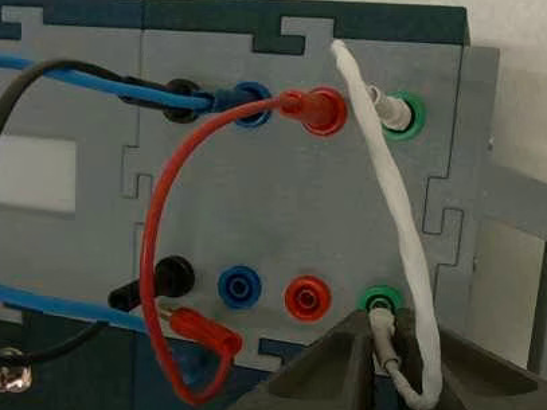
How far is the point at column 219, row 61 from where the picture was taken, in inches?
It's 7.0 inches away.
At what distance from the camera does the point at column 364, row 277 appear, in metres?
That's 0.168 metres.
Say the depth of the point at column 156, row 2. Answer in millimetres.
Maybe 184 millimetres.
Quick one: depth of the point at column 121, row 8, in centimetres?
About 18.9 centimetres.
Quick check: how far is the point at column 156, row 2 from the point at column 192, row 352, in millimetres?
roughly 112 millimetres
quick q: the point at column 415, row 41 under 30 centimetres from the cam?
yes
